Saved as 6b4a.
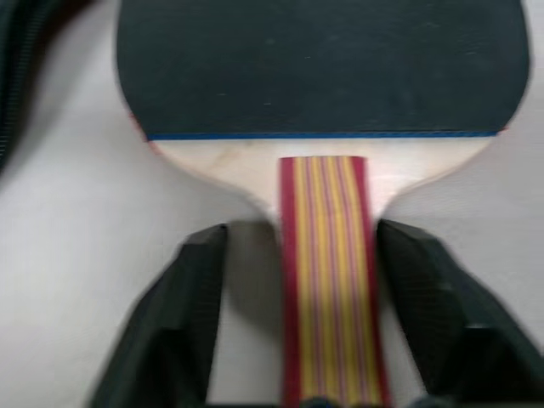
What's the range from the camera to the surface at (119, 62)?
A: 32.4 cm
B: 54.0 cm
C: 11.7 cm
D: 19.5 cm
C
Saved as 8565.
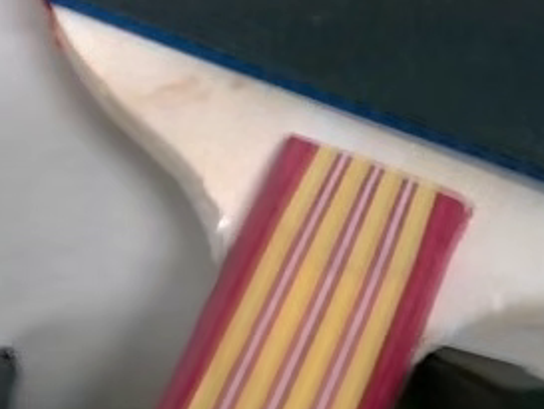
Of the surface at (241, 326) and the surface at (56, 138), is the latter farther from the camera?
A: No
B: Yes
B
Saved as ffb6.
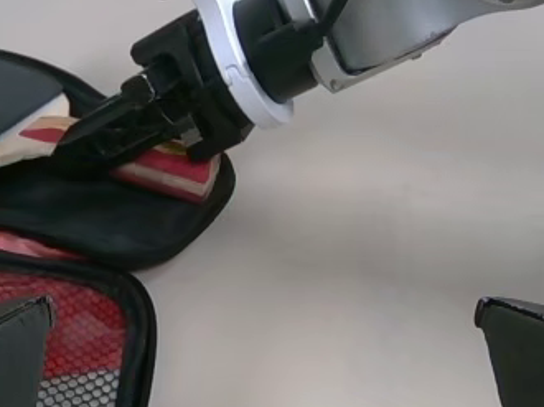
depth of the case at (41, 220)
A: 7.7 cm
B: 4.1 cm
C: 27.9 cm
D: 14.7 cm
C
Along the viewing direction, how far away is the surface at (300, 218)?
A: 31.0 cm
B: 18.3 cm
A
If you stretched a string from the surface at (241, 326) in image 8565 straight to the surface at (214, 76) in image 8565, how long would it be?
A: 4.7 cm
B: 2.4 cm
A
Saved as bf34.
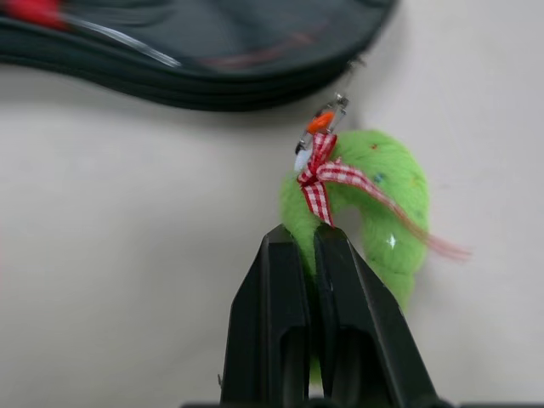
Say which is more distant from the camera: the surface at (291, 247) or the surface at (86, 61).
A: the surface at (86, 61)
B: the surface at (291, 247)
A
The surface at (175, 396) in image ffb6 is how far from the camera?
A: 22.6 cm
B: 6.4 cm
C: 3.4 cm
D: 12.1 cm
A
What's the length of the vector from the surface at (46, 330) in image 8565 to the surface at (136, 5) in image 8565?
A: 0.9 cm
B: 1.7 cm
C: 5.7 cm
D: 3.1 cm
C
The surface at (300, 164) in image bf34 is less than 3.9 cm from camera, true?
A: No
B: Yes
A
